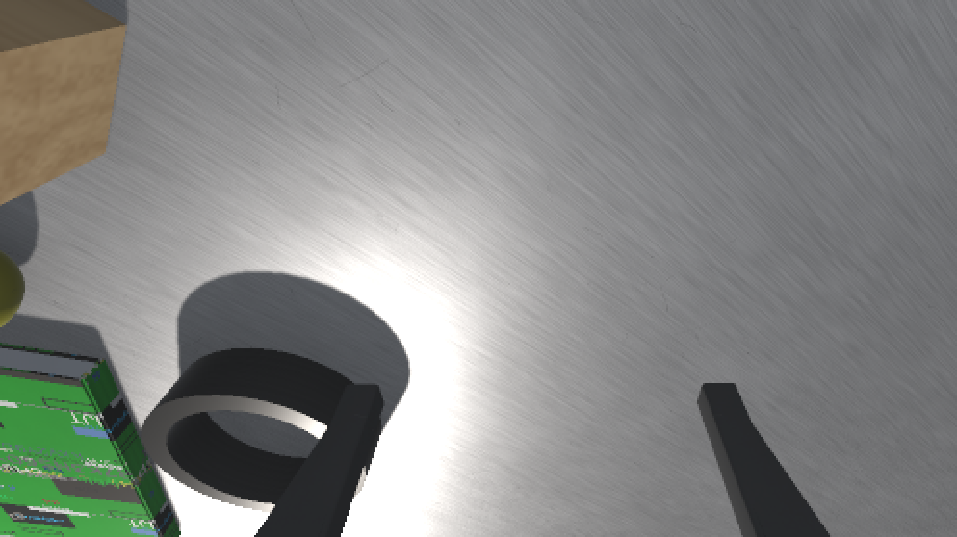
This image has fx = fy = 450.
finger-to-cube gap - 0.142 meters
fingertip-to-roll of tape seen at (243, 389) lateral offset - left by 0.117 meters
sideways alignment to the book - left by 0.246 meters
fingertip plane to the roll of tape - 0.038 meters
